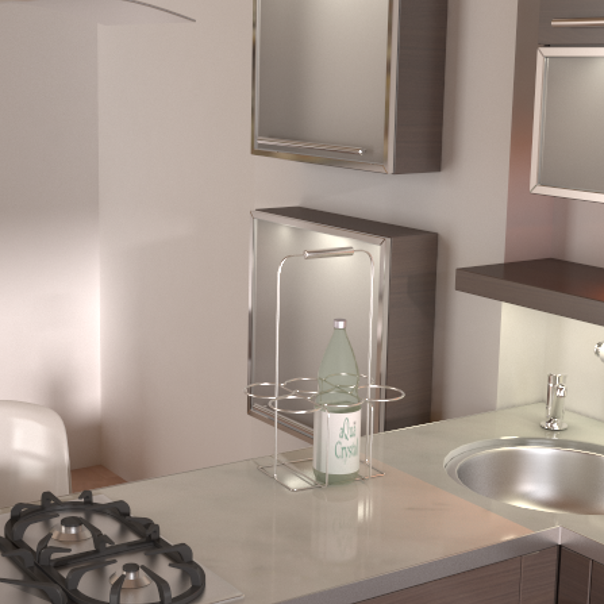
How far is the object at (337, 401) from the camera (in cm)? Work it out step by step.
Opposite edges: (340, 318), (336, 482)
Real size: about 31.9 cm
Size in the image = sqrt((340 - 336)^2 + (482 - 318)^2) = 164 px
Focal length: about 1200 px
Depth = focal length * real size / size in the image = 1200 * 31.9 / 164 = 233.4 cm
